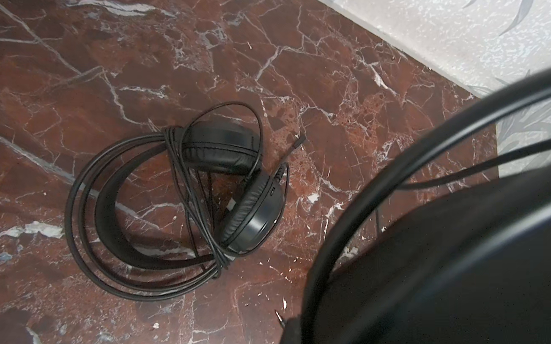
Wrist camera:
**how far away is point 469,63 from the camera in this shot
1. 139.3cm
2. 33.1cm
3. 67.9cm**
3

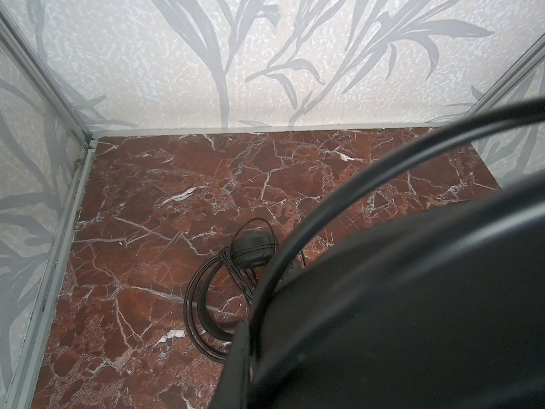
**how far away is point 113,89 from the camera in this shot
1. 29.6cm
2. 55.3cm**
2

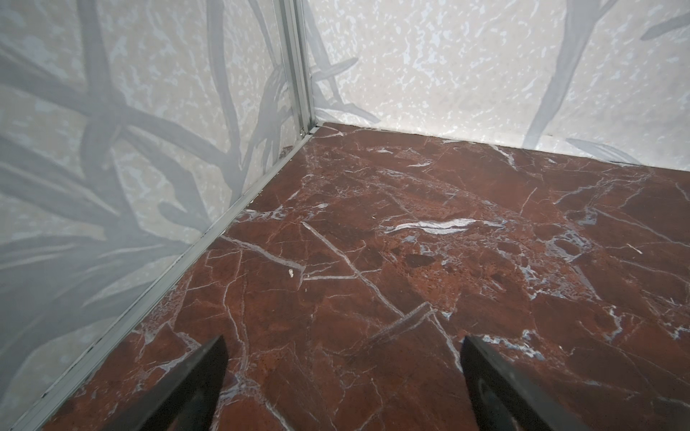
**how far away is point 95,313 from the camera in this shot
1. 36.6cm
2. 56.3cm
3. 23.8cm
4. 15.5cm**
3

